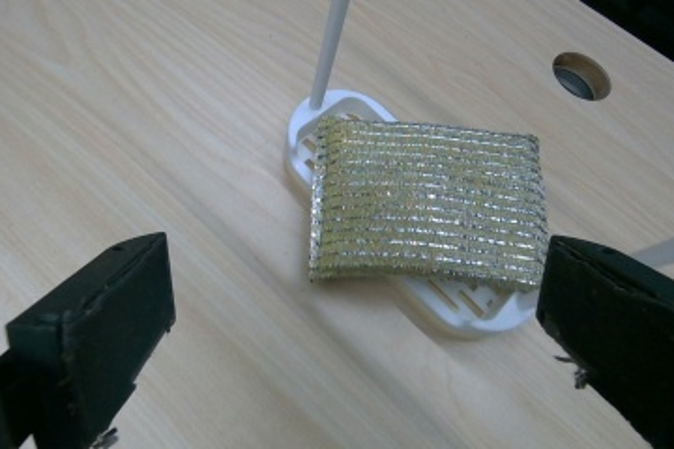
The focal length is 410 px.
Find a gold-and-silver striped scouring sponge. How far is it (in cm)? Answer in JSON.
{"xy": [429, 202], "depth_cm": 20.6}
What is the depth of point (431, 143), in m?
0.22
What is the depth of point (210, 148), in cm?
24.1
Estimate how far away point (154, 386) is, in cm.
18.8
